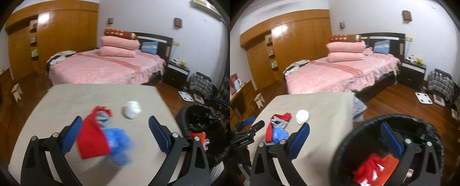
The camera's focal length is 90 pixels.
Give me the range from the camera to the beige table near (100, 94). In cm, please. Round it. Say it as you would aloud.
thirty-eight centimetres
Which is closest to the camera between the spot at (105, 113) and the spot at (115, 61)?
the spot at (105, 113)
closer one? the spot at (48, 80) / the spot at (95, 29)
the spot at (48, 80)
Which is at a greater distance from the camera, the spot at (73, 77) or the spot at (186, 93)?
the spot at (186, 93)
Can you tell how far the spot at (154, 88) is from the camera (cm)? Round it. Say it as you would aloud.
forty-six centimetres
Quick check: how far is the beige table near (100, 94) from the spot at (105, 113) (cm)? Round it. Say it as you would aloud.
eighteen centimetres
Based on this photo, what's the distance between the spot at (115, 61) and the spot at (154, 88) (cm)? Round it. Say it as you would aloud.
seventy-two centimetres
